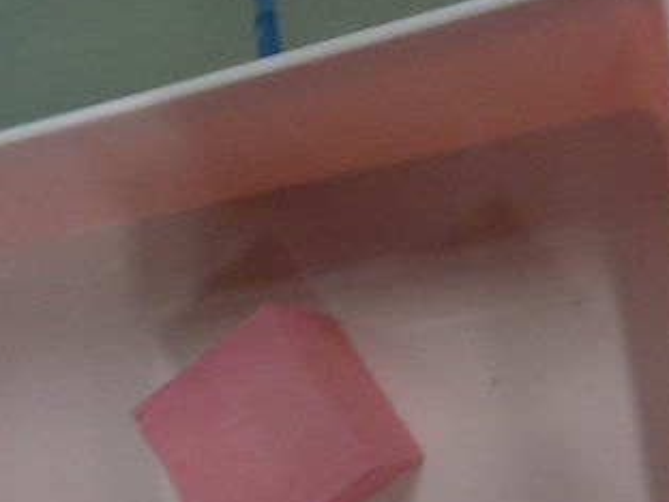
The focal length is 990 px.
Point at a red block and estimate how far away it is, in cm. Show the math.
Position in the image: (277, 432)
Opposite edges: (179, 495), (367, 371)
Apparent size = √((367 − 179)² + (495 − 371)²) = 225 px
Real size ≈ 7.7 cm
Distance = focal length × real size / apparent size = 990 × 7.7 / 225 = 33.9 cm
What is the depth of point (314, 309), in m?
0.375
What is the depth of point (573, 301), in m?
0.340
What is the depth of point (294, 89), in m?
0.290
